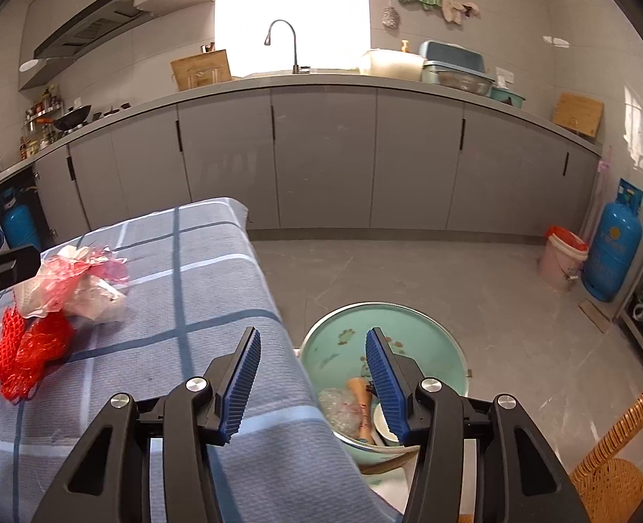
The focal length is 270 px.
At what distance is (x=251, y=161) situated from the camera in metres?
1.074

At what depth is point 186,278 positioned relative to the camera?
274 mm

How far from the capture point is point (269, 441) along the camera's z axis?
134mm

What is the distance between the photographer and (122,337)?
19.6 centimetres

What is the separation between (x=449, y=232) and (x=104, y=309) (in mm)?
1409

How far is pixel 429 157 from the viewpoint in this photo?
41.85 inches

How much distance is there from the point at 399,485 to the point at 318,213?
1.126 meters

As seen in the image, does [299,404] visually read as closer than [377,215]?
Yes

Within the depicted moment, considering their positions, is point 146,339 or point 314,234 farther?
point 314,234

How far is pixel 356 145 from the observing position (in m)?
1.044

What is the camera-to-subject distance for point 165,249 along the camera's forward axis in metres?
0.326

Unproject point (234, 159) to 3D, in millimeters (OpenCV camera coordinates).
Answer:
(-372, -442, 1065)

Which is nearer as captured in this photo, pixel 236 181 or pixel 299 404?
pixel 299 404

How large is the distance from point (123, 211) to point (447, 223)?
67.78 inches

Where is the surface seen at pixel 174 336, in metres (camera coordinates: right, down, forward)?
(-0.128, 0.066, 0.204)

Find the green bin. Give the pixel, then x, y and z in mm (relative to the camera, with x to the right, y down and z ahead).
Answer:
(420,329), at (146, 100, 369)

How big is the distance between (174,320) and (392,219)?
1.155 meters

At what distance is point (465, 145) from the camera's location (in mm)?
1018
